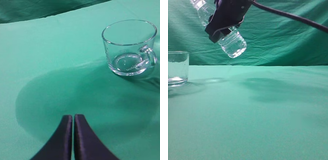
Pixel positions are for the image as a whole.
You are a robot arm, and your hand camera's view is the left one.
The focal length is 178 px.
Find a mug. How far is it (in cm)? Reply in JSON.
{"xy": [129, 47], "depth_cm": 28.9}
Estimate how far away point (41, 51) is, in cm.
46.6
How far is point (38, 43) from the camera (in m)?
0.502
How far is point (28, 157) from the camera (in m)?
0.251
